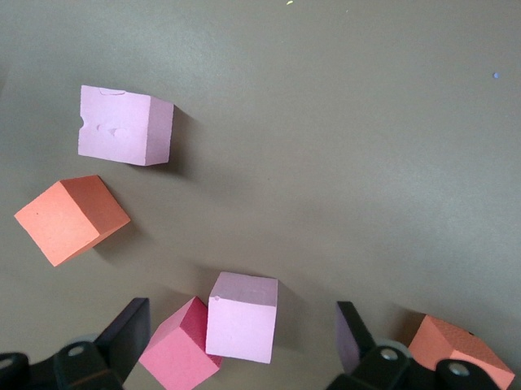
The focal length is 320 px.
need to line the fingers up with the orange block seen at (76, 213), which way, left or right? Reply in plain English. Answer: For alignment with the orange block seen at (76, 213), the direction of travel is left.
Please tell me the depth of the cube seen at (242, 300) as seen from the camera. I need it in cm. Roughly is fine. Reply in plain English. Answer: The cube seen at (242, 300) appears at a camera distance of 29 cm.
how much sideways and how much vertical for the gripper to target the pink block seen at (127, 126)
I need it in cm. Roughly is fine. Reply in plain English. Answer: The gripper is lined up with the pink block seen at (127, 126) once it moves 11 cm to the left and 11 cm up.
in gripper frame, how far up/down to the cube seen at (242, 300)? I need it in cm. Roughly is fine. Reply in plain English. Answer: For the arm to point straight at the cube seen at (242, 300), its up/down shift in the end effector's frame is 4 cm down.
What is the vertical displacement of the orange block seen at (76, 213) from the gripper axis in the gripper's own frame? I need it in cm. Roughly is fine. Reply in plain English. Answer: In the wrist camera image, the vertical offset of the orange block seen at (76, 213) from the gripper's pointing line is 4 cm up.
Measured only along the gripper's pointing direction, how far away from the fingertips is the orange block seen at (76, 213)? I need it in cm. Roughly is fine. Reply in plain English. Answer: The fingertips would draw level with the orange block seen at (76, 213) after a forward move of 13 cm.
